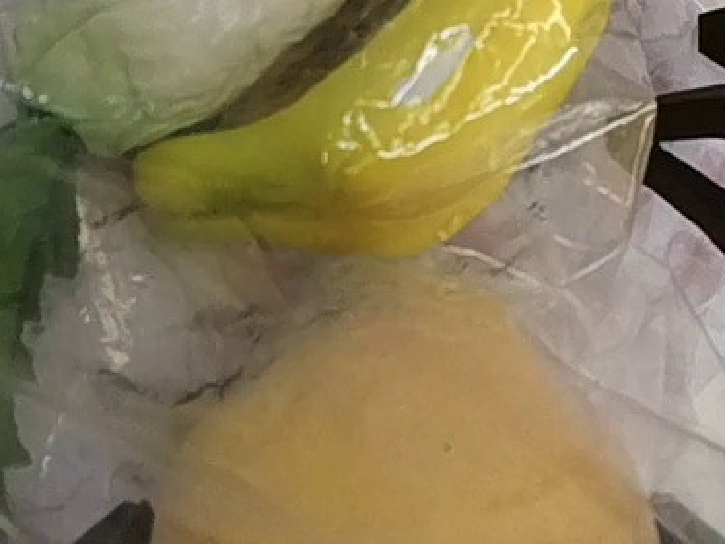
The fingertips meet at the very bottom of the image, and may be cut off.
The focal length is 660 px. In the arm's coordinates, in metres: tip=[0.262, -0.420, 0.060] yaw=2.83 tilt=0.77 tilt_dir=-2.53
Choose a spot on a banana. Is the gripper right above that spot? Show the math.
Banana: at (411, 138)
Spot straight below the gripper: (286, 475)
Gap right in the picture ≈ 0.004 m
Gap up in the picture ≈ 0.064 m
Picture right, in the arm's axes = (cos(yaw), sin(yaw)) = (cos(2.83), sin(2.83)) = (-0.952, 0.307)
Picture up, in the arm's axes = (-sin(yaw), cos(yaw)) = (-0.307, -0.952)
Move = gap right · picture right + gap up · picture up = 0.004 · (-0.952, 0.307) + 0.064 · (-0.307, -0.952) = (-0.023, -0.060) m
Target = tip + move = (0.262, -0.420) + (-0.023, -0.060) = (0.239, -0.480) m
Length of the move = √((-0.023)² + (-0.060)²) = 0.064 m
Lined up (within 0.02 m)? 0.064 ≥ 0.02, so no
